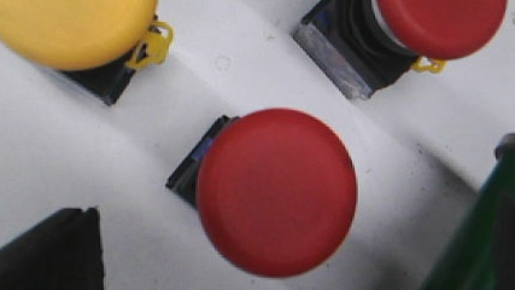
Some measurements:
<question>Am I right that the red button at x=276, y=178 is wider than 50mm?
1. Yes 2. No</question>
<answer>2</answer>
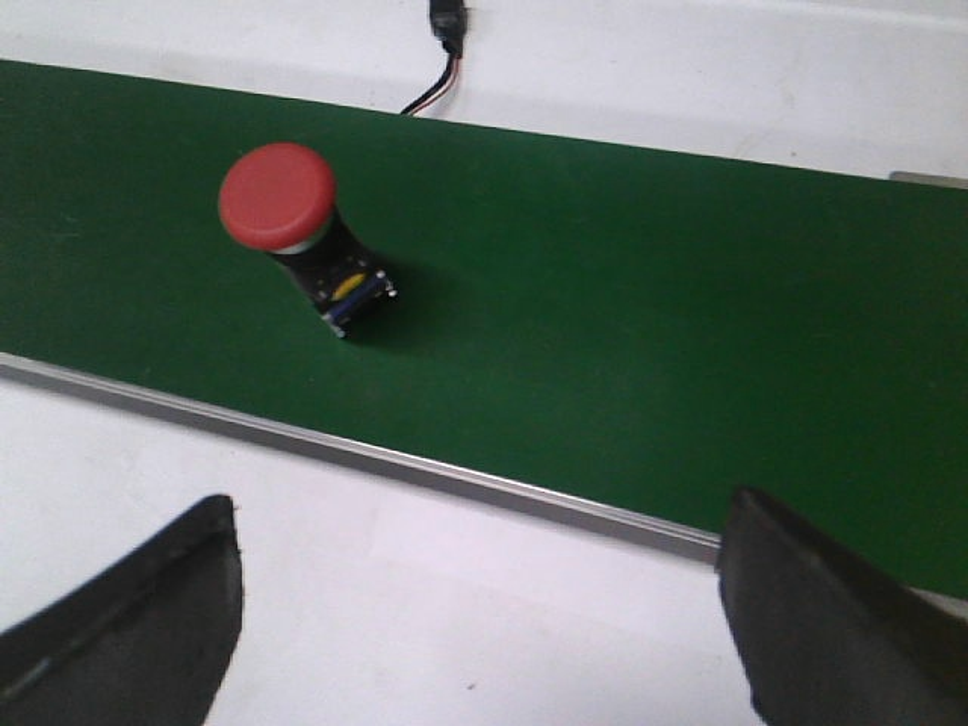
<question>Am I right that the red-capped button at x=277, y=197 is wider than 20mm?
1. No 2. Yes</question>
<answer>2</answer>
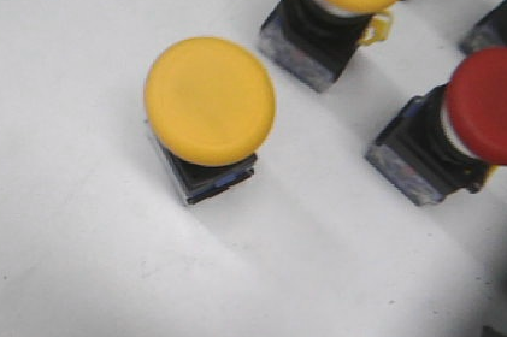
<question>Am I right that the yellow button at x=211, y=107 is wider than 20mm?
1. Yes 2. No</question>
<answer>1</answer>
